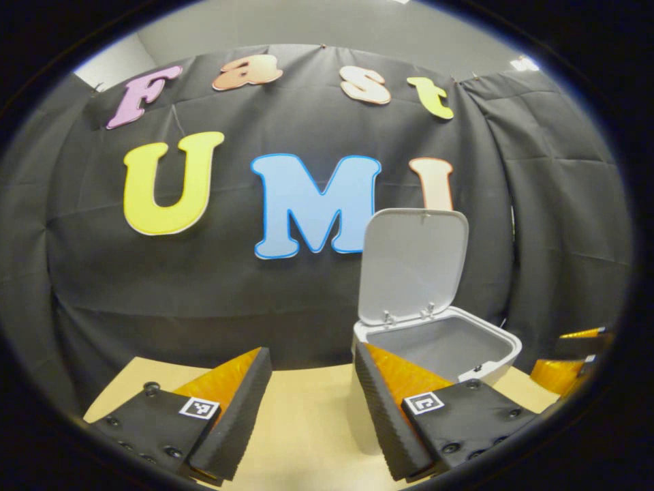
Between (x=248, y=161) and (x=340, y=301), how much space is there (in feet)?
1.879

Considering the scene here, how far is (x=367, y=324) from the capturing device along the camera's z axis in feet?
1.125

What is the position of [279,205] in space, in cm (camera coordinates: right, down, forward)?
(-13.7, -13.3, 61.6)

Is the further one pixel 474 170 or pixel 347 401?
pixel 474 170

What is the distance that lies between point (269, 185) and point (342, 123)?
14.69 inches

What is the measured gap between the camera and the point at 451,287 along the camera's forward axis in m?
0.362

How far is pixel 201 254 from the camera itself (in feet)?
1.838

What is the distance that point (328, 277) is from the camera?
66.2 centimetres

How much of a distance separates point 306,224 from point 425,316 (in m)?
0.432

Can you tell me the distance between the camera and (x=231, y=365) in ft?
0.343

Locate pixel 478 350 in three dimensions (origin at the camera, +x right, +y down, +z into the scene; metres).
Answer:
(0.263, 0.195, 0.263)

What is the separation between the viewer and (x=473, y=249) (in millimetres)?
786

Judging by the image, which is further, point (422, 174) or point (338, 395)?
point (422, 174)

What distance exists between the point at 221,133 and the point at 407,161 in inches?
26.11

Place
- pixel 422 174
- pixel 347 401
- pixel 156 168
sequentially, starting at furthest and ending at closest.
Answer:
pixel 422 174, pixel 156 168, pixel 347 401

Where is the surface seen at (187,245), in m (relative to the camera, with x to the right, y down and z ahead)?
(-0.407, -0.003, 0.547)

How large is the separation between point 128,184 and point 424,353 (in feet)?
3.235

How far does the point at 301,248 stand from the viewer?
0.638 m

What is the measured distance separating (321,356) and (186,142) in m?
0.939

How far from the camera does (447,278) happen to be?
357 mm

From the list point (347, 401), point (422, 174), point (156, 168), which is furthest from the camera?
point (422, 174)

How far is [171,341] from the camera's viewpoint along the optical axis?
52.9 centimetres

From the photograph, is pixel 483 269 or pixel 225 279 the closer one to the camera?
pixel 225 279
